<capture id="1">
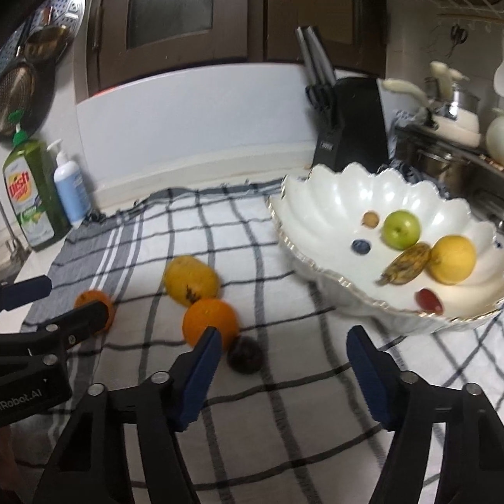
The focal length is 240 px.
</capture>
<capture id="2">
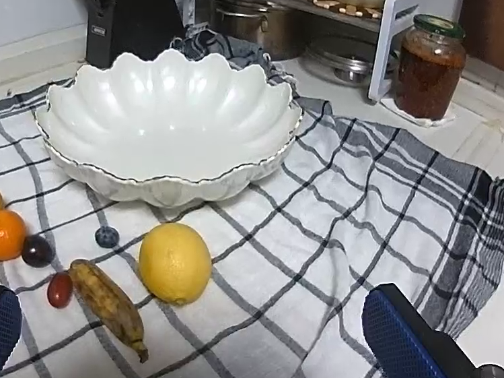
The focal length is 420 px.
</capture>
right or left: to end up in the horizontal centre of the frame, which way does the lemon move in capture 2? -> right
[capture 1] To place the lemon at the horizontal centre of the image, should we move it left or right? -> left
